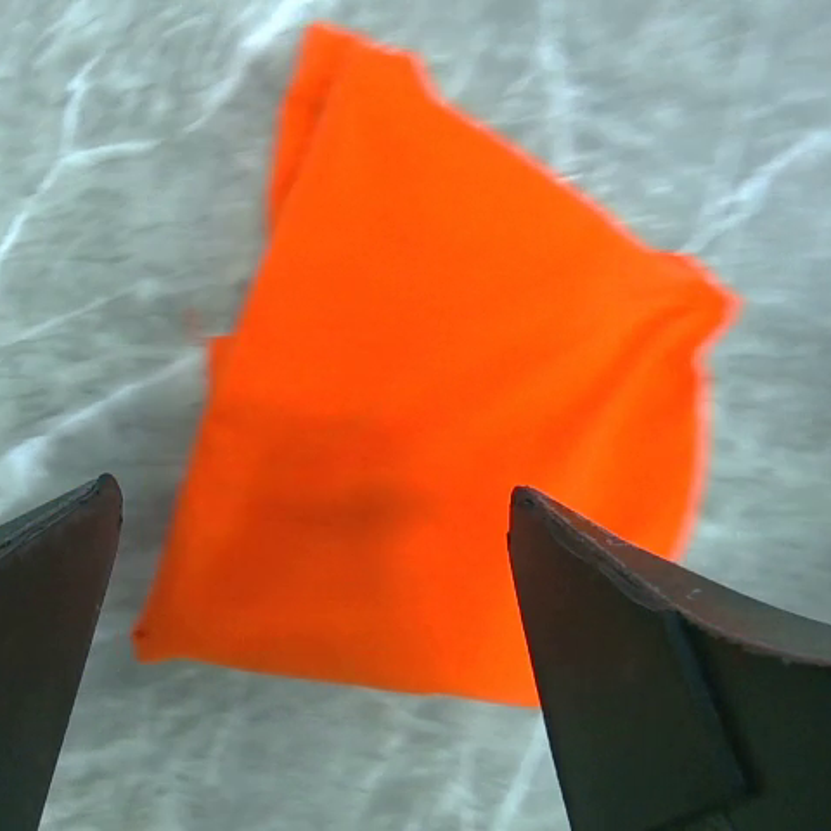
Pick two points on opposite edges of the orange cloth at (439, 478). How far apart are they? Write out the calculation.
True size ~ 21.3 cm
Opposite edges: (383, 688), (526, 158)
Size in pixels = sqrt((526 - 383)**2 + (688 - 158)**2) = 549 px
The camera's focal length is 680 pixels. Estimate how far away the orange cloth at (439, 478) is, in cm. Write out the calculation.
Depth = focal length * true size / size in pixels = 680 * 21.3 / 549 = 26.4 cm
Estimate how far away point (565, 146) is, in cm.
29.8
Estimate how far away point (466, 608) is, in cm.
26.5
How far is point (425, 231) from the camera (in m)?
0.249
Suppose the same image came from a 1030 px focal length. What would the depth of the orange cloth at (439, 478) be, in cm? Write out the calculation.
Depth = focal length * true size / size in pixels = 1030 * 21.3 / 549 = 40.0 cm
